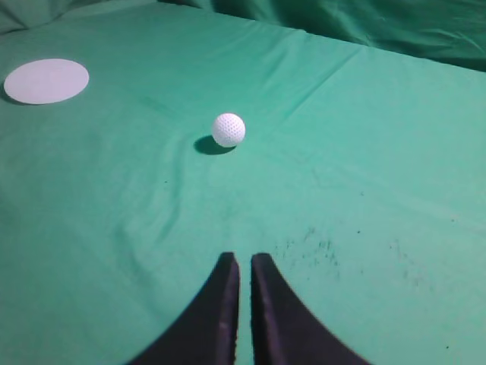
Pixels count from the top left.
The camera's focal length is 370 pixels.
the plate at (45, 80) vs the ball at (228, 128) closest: ball
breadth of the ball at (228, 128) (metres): 0.039
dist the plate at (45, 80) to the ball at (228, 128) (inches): 12.8
